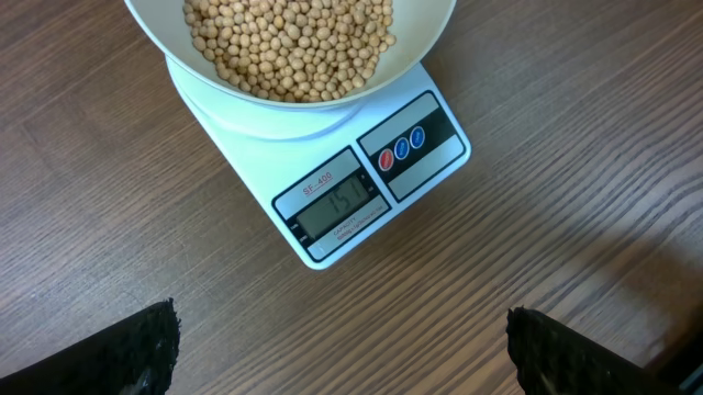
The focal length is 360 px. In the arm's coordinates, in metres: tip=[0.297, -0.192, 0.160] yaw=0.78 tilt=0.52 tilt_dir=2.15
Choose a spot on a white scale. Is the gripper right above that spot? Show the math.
White scale: at (335, 179)
Going straight down, the gripper lands at: (325, 256)
Gap right in the image ≈ 0.007 m
Gap up in the image ≈ 0.054 m
Image right, in the arm's axes = (cos(yaw), sin(yaw)) = (cos(0.78), sin(0.78)) = (0.711, 0.703)
Image up, in the arm's axes = (-sin(yaw), cos(yaw)) = (-0.703, 0.711)
Move = gap right * image right + gap up * image up = 0.007 * (0.711, 0.703) + 0.054 * (-0.703, 0.711) = (-0.033, 0.043) m
Goal = tip + move = (0.297, -0.192) + (-0.033, 0.043) = (0.264, -0.149) m
Distance to move = sqrt((-0.033)^2 + 0.043^2) = 0.054 m
Lined up (within 0.02 m)? 0.054 >= 0.02, so no
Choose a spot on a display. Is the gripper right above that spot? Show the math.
Display: at (345, 198)
Going straight down, the gripper lands at: (325, 256)
Gap right in the image ≈ 0.014 m
Gap up in the image ≈ 0.041 m
Image right, in the arm's axes = (cos(yaw), sin(yaw)) = (cos(0.78), sin(0.78)) = (0.711, 0.703)
Image up, in the arm's axes = (-sin(yaw), cos(yaw)) = (-0.703, 0.711)
Move = gap right * image right + gap up * image up = 0.014 * (0.711, 0.703) + 0.041 * (-0.703, 0.711) = (-0.019, 0.039) m
Goal = tip + move = (0.297, -0.192) + (-0.019, 0.039) = (0.278, -0.153) m
Distance to move = sqrt((-0.019)^2 + 0.039^2) = 0.043 m
Lined up (within 0.02 m)? 0.043 >= 0.02, so no
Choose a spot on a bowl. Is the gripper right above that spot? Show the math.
Bowl: at (421, 15)
Going straight down, the gripper lands at: (325, 256)
Gap right in the image ≈ 0.052 m
Gap up in the image ≈ 0.147 m
Image right, in the arm's axes = (cos(yaw), sin(yaw)) = (cos(0.78), sin(0.78)) = (0.711, 0.703)
Image up, in the arm's axes = (-sin(yaw), cos(yaw)) = (-0.703, 0.711)
Move = gap right * image right + gap up * image up = 0.052 * (0.711, 0.703) + 0.147 * (-0.703, 0.711) = (-0.066, 0.141) m
Goal = tip + move = (0.297, -0.192) + (-0.066, 0.141) = (0.231, -0.051) m
Distance to move = sqrt((-0.066)^2 + 0.141^2) = 0.156 m
Lined up (within 0.02 m)? 0.156 >= 0.02, so no
